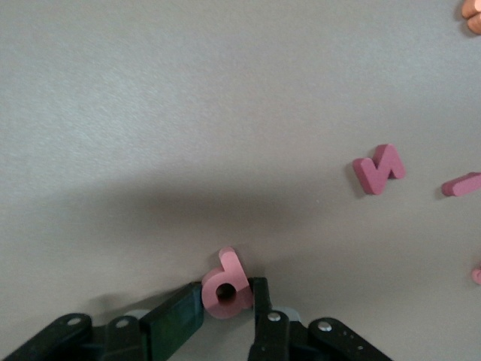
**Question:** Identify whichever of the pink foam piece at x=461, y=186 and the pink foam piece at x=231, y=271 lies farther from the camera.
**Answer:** The pink foam piece at x=461, y=186.

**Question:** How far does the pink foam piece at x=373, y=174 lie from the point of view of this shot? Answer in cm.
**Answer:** ~16.0 cm.

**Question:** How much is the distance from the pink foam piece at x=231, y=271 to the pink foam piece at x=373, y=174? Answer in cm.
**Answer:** ~9.3 cm.

